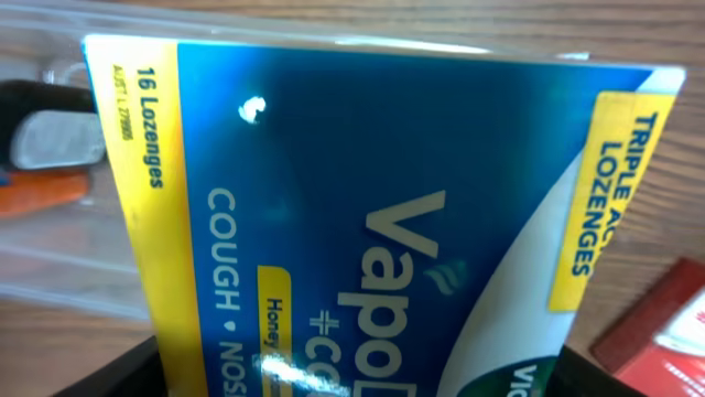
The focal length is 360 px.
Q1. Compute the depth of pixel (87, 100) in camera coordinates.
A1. About 8.8 in.

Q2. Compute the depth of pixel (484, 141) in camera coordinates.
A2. About 1.9 in.

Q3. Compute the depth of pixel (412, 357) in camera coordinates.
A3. About 2.4 in.

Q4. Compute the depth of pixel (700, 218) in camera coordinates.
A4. About 8.8 in.

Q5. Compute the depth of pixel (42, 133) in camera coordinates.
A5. About 7.9 in.

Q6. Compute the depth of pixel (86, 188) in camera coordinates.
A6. About 10.5 in.

